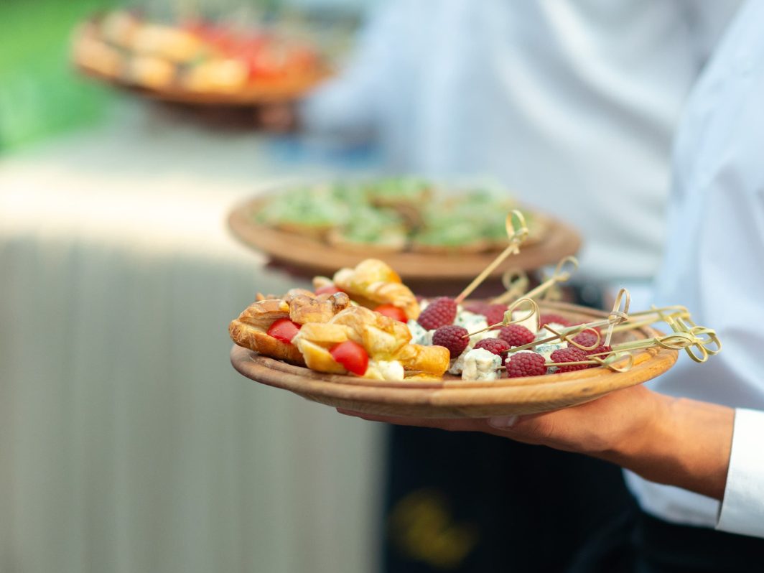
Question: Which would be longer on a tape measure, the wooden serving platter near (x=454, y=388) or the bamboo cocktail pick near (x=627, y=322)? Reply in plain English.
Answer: I think the wooden serving platter.

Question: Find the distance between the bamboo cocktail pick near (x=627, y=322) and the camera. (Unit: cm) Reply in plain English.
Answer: Looks like 93.2 centimeters.

